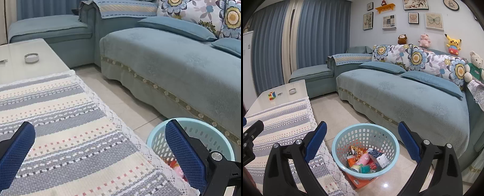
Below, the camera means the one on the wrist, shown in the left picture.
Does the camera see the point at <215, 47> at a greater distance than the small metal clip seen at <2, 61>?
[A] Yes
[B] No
[A] Yes
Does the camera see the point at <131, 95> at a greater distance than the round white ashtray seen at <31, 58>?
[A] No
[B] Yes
[B] Yes
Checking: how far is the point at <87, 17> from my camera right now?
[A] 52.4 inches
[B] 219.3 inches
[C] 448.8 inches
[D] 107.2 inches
[A] 52.4 inches
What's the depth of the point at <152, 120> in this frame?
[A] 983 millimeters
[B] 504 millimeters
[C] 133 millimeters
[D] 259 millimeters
[A] 983 millimeters
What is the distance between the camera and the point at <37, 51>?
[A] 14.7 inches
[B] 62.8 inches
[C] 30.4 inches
[C] 30.4 inches
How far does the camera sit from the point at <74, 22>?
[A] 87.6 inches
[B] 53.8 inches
[B] 53.8 inches
